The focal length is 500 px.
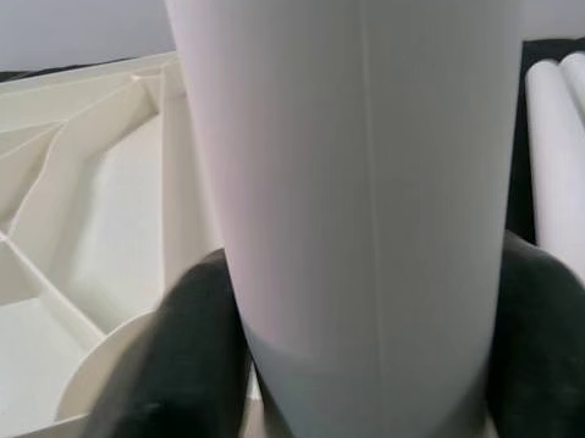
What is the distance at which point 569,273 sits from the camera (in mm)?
66

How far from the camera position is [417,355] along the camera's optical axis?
6.0cm

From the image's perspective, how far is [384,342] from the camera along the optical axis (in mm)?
59

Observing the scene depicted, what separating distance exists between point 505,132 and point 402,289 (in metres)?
0.021

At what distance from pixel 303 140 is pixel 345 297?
0.018m

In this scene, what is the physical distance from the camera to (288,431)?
7.2cm

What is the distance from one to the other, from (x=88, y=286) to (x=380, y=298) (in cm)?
17.7

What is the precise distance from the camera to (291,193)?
0.055 metres

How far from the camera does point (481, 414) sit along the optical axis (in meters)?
0.069

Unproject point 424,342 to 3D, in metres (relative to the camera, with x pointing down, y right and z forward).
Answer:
(0.015, 0.016, 0.059)

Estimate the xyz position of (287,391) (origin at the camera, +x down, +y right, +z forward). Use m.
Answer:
(0.023, -0.001, 0.067)

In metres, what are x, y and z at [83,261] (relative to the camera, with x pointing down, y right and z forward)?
(0.019, -0.093, 0.224)

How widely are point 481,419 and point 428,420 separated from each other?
1.0 centimetres

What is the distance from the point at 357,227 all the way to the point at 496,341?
1.08 inches

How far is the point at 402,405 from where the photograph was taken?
0.063 m

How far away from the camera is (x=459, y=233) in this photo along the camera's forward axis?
5.5cm

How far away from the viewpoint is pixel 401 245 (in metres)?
0.054

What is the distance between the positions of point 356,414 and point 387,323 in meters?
0.015
